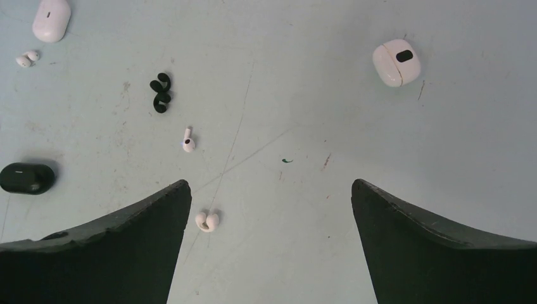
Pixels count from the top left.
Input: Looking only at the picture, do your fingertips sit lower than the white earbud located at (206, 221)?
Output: No
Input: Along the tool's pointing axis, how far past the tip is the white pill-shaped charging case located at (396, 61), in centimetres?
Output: About 19.0 centimeters
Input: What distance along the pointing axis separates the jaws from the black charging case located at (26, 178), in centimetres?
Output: About 10.5 centimeters
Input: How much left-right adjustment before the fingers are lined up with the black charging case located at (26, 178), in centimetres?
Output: 30.1 centimeters to the left
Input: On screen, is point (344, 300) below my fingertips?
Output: Yes
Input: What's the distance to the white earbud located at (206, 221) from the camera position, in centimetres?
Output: About 32.1 centimeters
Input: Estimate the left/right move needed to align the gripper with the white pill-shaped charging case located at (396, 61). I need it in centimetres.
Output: 14.1 centimeters to the right
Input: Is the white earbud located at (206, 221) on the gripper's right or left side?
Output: Left
